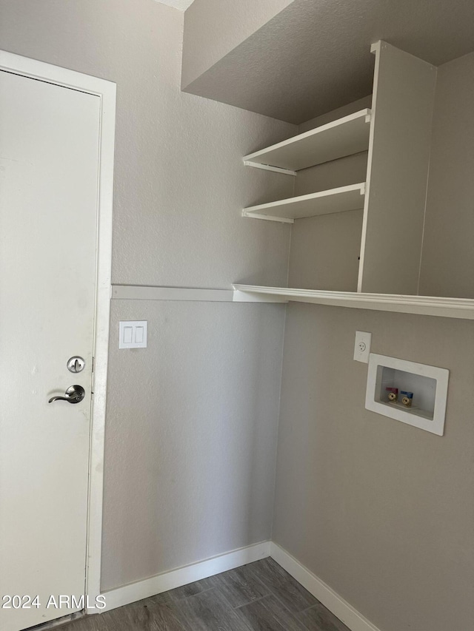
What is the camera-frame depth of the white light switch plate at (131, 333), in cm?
181.9
